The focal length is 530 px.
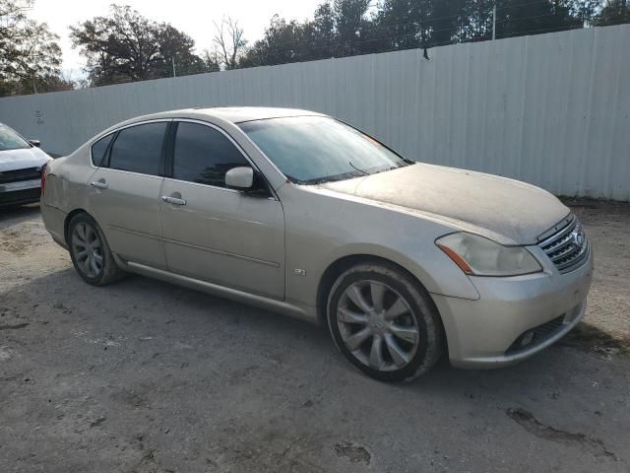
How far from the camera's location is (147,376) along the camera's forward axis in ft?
11.2

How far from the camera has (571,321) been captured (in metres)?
3.18

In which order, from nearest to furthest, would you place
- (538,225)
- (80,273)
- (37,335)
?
(538,225)
(37,335)
(80,273)

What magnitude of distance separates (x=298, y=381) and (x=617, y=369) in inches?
77.9

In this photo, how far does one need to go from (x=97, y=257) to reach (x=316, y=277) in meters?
2.63

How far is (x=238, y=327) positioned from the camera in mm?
4113

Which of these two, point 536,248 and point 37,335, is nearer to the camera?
point 536,248

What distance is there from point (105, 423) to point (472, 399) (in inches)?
81.2

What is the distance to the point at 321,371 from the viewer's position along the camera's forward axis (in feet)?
11.2

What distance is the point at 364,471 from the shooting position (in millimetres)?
2480

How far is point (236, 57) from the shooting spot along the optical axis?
4162cm

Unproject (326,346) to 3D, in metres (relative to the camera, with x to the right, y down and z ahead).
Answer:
(0.08, 0.78, 3.75)

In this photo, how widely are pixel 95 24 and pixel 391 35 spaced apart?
2713cm

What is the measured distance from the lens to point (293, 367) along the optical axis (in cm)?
348

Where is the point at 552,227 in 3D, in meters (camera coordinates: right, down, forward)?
(1.42, -0.06, 3.16)

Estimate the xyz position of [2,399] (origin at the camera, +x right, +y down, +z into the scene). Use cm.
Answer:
(-189, 98, 320)

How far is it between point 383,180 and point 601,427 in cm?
195

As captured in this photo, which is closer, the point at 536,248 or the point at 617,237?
the point at 536,248

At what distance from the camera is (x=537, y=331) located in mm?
2949

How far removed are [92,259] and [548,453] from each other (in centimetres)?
417

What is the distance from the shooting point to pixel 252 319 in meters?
4.25

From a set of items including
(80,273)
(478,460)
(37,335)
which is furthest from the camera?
(80,273)

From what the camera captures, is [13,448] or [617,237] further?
[617,237]
